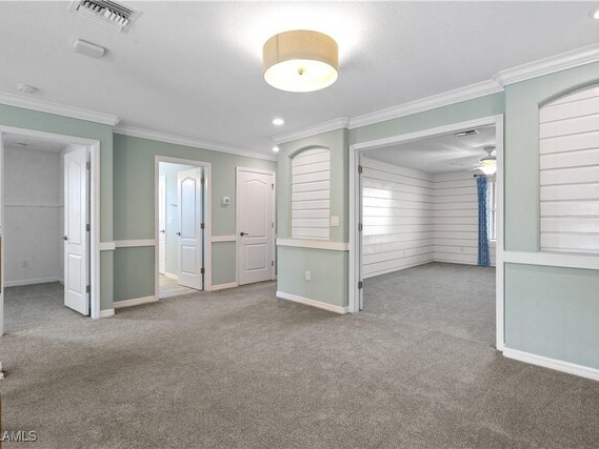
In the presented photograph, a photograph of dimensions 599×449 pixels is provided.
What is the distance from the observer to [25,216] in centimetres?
607

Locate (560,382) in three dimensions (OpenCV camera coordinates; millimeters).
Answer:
(1957, 1183, 2424)

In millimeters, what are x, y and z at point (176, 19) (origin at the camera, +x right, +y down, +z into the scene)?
(-797, -1329, 2105)

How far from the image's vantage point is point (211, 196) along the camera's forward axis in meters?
5.55

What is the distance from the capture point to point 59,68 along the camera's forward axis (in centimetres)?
282

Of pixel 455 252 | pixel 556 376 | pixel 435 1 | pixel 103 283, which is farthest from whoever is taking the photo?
pixel 455 252

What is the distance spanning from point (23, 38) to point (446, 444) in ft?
12.5

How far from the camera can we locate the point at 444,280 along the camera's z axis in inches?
252

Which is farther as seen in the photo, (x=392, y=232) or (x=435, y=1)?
(x=392, y=232)

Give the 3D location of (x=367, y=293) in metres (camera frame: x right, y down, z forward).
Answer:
(1.12, 1.14, 5.30)

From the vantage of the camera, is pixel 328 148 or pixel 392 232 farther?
pixel 392 232

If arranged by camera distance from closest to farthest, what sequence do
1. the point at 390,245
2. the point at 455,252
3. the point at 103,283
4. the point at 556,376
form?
1. the point at 556,376
2. the point at 103,283
3. the point at 390,245
4. the point at 455,252

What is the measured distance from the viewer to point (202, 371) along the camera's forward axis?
259 centimetres

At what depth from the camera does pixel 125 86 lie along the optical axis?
10.4ft

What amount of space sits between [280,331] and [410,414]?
1.72m

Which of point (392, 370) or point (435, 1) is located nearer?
point (435, 1)

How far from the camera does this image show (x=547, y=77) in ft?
8.78

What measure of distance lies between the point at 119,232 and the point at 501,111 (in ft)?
15.7

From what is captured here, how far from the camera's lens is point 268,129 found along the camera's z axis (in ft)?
15.3

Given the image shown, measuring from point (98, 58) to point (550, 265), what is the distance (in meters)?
4.02

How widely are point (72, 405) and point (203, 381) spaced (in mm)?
826

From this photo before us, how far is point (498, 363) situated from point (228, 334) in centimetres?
251

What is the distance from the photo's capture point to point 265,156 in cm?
637
